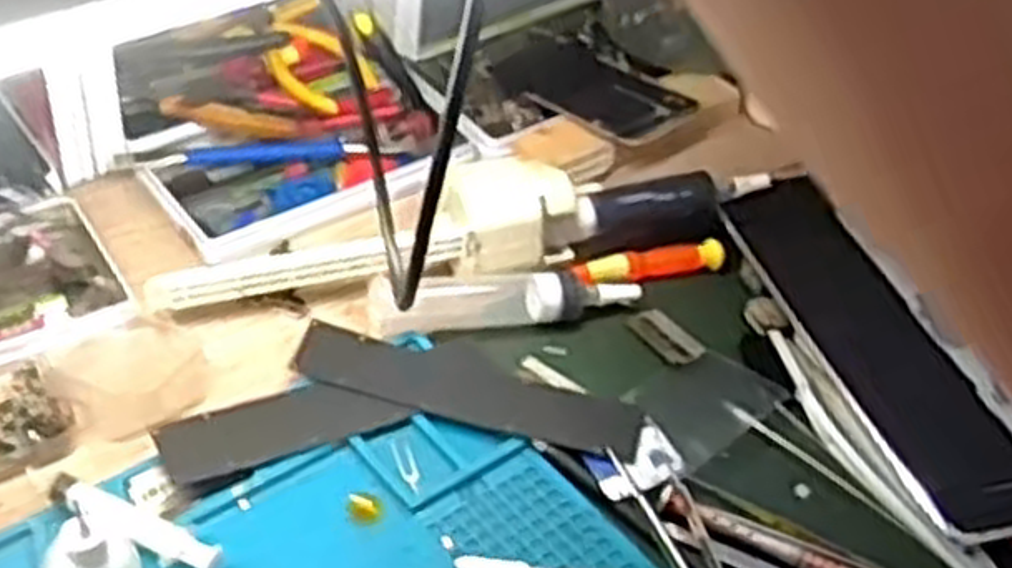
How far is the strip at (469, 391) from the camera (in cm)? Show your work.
Edge pixels: (300, 340), (641, 430)
Real span ≈ 16.9 cm
Span in pixels = √((641 - 300)² + (430 - 340)²) = 353 px
Focal length ≈ 1200 px
Distance = focal length · real span / span in pixels = 1200 · 16.9 / 353 = 57.5 cm
